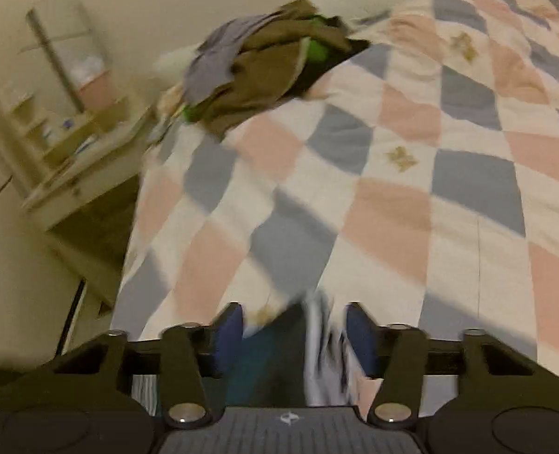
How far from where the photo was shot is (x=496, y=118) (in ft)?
1.693

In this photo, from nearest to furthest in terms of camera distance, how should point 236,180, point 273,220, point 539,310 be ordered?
1. point 539,310
2. point 273,220
3. point 236,180

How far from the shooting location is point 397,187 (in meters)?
0.475

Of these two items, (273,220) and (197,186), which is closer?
(273,220)

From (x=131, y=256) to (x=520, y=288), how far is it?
25.05 inches

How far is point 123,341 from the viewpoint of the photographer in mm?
84

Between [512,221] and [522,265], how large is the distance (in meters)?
0.067

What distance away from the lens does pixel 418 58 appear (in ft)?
2.155

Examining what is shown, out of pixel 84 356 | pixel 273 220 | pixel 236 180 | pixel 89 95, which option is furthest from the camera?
pixel 89 95

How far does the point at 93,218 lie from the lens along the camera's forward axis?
60.73 inches

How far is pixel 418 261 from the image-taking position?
0.372 metres

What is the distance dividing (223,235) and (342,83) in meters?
0.424

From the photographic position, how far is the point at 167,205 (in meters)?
0.666

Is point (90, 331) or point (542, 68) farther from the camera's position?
point (90, 331)

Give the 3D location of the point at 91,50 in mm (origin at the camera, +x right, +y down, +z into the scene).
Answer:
(-767, -718, 1126)

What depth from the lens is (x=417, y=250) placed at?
38.3cm

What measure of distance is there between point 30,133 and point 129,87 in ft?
1.676

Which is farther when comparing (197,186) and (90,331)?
(90,331)

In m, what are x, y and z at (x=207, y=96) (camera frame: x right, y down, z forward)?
(-0.151, -0.270, 0.679)

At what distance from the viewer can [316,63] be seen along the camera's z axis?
71.2 cm

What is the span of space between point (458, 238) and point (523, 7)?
33.19 inches

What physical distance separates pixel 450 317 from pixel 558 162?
0.302 meters

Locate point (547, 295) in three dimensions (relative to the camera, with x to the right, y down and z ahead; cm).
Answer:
(26.4, 6.7, 26.3)
